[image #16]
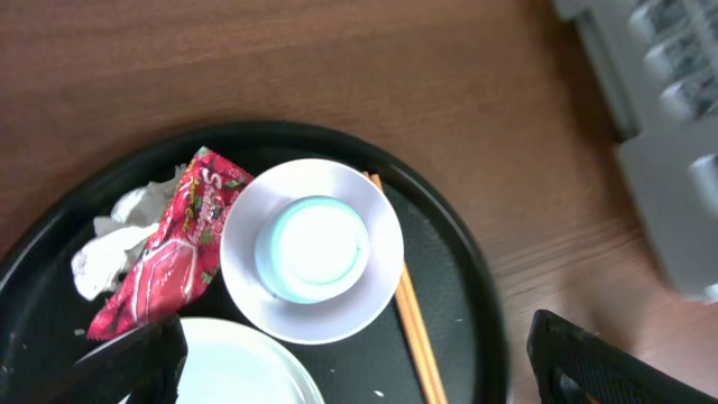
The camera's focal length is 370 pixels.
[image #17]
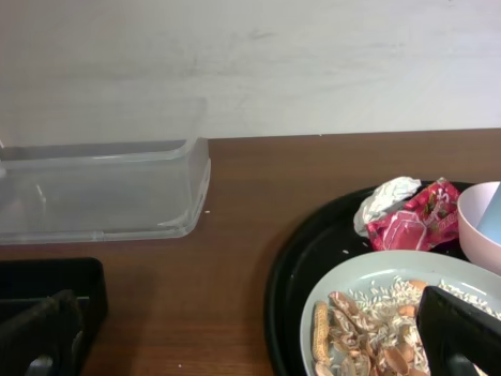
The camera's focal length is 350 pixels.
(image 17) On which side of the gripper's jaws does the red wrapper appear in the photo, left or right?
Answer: Right.
